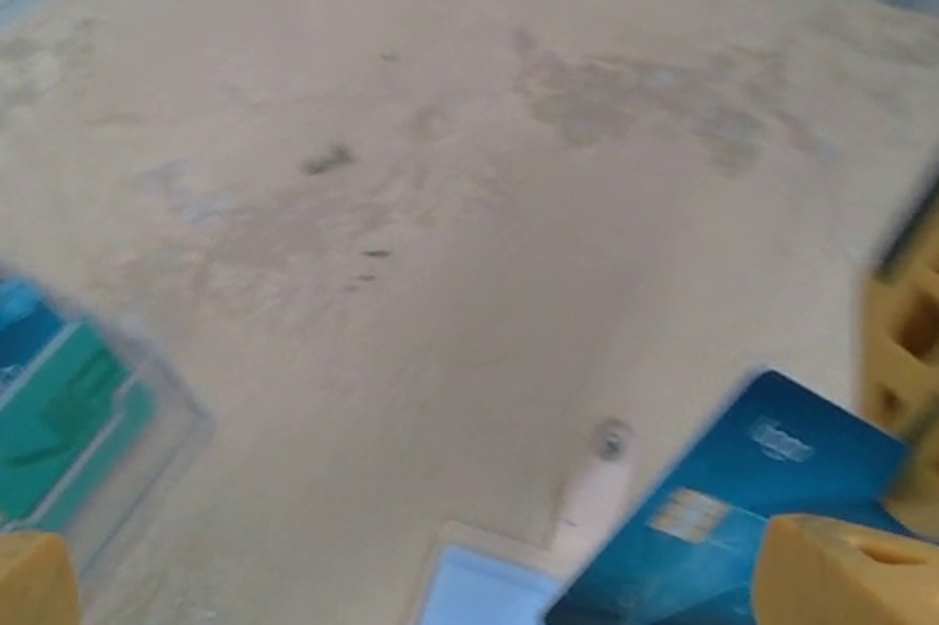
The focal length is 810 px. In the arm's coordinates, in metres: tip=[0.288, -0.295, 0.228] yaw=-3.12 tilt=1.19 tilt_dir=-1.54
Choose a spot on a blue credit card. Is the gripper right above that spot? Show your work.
Blue credit card: at (739, 527)
Where the gripper would land: below the picture
Error right in the picture ≈ 0.051 m
Error up in the picture ≈ 0.016 m
Picture right, in the arm's axes = (cos(yaw), sin(yaw)) = (cos(-3.12), sin(-3.12)) = (-1.000, -0.022)
Picture up, in the arm's axes = (-sin(yaw), cos(yaw)) = (0.022, -1.000)
Move = error right × picture right + error up × picture up = 0.051 × (-1.000, -0.022) + 0.016 × (0.022, -1.000) = (-0.051, -0.017) m
New position = tip + move = (0.288, -0.295) + (-0.051, -0.017) = (0.237, -0.312) m
Length of the move = √((-0.051)² + (-0.017)²) = 0.054 m
Lined up (within 0.02 m)? 0.054 ≥ 0.02, so no
